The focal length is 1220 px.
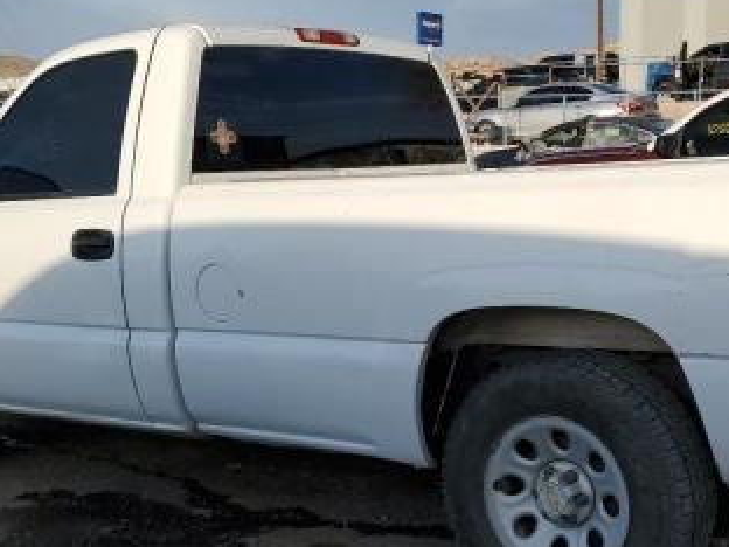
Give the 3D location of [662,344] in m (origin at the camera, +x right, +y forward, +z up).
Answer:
(0.88, 3.54, -0.21)

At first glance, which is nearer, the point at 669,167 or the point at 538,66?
the point at 669,167

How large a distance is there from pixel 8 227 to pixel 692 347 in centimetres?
301

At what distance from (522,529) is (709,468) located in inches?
26.9

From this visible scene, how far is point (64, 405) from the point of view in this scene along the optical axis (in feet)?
16.8

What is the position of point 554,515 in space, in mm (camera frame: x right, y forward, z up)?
(609, 3840, -775)

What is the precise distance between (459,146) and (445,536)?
194 centimetres

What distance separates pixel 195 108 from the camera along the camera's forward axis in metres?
4.76

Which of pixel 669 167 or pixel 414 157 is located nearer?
pixel 669 167

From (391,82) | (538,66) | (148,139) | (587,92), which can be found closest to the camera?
(148,139)

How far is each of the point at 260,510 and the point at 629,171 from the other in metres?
2.55

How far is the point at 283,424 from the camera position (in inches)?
172

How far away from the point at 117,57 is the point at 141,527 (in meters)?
1.93

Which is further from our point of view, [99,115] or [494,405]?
[99,115]

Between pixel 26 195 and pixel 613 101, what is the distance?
83.1 feet

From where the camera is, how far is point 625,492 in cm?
363

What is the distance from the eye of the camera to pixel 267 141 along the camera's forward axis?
4968mm

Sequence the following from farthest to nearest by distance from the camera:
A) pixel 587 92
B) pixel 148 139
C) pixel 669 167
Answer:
pixel 587 92, pixel 148 139, pixel 669 167

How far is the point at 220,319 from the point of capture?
4.41 meters

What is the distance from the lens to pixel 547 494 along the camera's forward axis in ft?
12.6

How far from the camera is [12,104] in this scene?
5426mm

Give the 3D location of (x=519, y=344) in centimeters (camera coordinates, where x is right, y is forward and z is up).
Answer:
(49, 384, -23)

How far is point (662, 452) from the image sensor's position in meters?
3.51
